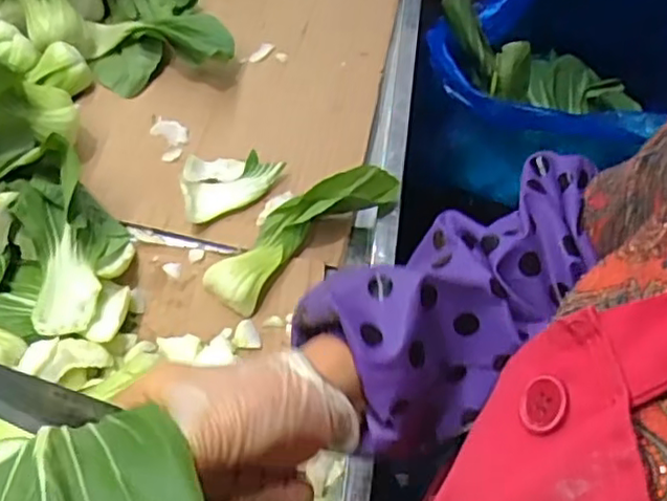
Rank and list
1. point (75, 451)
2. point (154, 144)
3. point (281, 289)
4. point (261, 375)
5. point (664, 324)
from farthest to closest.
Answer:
point (154, 144), point (281, 289), point (261, 375), point (75, 451), point (664, 324)

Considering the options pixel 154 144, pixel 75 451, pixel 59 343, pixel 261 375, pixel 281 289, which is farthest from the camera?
pixel 154 144

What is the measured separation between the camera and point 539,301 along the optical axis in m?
0.354

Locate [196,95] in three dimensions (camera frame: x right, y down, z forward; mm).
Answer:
(-132, -148, 644)

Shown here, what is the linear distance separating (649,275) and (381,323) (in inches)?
4.91

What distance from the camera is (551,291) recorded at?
366 millimetres

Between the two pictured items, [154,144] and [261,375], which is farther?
[154,144]

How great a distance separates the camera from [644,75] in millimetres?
849

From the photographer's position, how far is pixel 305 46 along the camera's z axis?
68.4cm

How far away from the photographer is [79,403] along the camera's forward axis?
0.296 metres

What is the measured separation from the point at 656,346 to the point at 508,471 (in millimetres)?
64

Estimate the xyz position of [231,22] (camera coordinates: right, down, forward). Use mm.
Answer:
(-107, -238, 702)

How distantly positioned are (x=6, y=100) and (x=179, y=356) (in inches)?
9.60

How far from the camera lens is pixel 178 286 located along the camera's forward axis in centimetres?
54.7

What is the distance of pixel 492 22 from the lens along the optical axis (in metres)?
0.827

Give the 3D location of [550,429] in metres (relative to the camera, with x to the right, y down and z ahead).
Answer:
(0.070, 0.058, 0.229)

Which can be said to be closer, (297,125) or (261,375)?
(261,375)

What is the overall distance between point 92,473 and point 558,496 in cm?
17.4

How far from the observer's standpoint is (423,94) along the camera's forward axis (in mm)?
693

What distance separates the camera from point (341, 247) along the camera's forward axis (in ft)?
1.873

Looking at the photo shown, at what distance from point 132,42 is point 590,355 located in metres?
0.551

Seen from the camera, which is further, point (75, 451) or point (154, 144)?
point (154, 144)

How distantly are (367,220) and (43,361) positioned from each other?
0.295 metres
